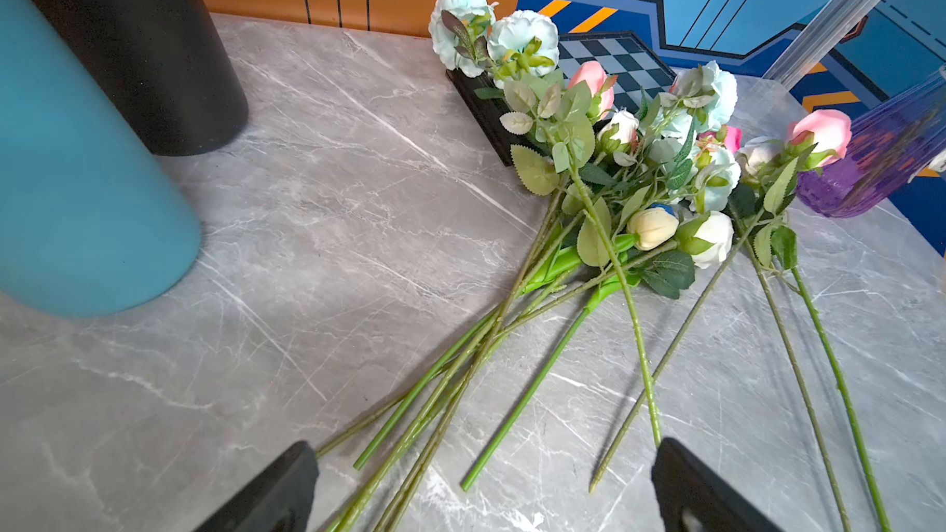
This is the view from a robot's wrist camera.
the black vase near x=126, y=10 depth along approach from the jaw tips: 19.2cm
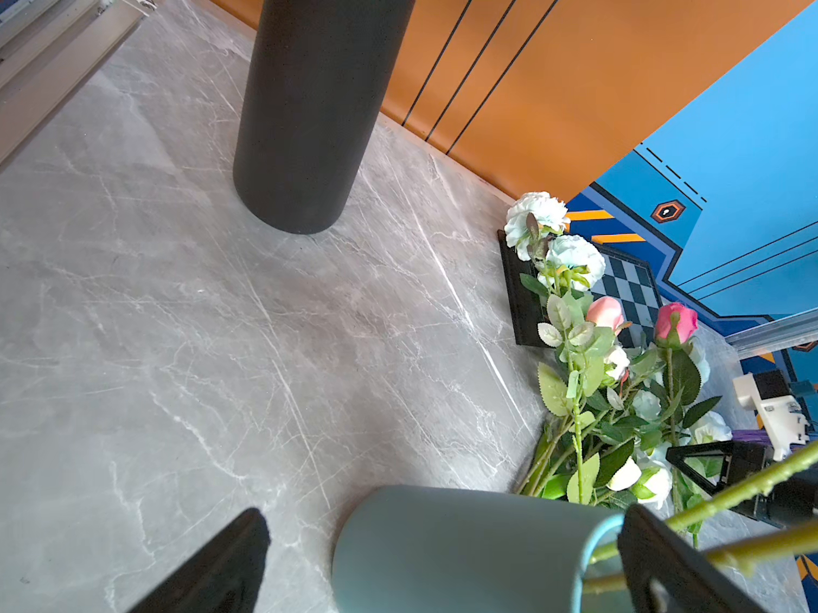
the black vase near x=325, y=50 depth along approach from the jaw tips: 19.4cm
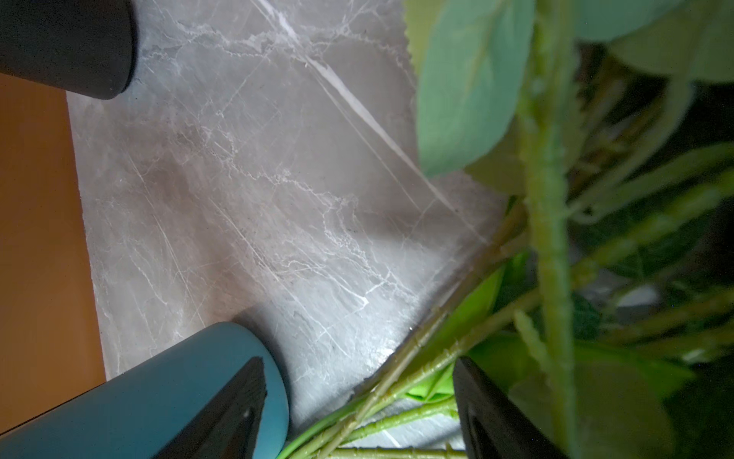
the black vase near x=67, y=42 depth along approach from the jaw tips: 17.2cm
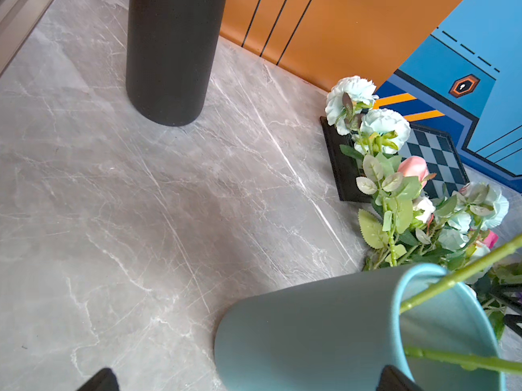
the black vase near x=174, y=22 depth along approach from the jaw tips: 23.8cm
